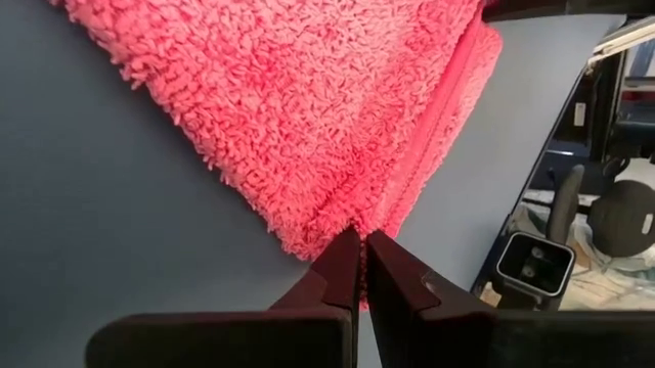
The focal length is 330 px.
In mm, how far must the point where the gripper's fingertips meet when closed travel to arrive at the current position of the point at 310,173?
30

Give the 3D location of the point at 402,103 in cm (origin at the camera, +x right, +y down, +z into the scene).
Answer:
(2.5, -2.9, 11.4)

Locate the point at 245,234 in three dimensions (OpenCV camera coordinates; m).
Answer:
(-0.025, 0.014, 0.096)

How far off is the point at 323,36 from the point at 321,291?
2.63 inches

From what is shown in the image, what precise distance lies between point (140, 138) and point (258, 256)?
0.047 m

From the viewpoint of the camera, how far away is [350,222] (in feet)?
0.354

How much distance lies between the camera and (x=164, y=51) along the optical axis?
0.068m

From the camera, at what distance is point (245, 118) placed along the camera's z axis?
83mm

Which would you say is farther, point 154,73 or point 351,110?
point 351,110

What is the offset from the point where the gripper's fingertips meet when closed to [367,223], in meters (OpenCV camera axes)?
(0.002, -0.007, 0.000)

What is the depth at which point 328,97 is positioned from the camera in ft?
0.315

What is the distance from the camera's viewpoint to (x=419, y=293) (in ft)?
0.209

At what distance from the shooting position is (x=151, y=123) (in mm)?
73

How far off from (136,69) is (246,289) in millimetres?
67

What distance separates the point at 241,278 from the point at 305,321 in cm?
7.1

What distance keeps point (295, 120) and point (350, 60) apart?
2.5 cm

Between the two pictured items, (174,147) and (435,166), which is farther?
(435,166)

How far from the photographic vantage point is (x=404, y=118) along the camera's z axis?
0.378ft

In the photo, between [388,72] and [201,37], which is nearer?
[201,37]

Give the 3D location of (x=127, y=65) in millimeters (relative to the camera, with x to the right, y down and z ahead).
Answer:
(-40, -24, 65)

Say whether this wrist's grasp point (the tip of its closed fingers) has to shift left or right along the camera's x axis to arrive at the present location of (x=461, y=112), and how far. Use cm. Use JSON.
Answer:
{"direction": "right", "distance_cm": 4.4}

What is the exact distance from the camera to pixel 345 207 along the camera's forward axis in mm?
107

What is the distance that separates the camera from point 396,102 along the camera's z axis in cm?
11.2

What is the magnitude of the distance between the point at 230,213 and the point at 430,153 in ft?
0.261
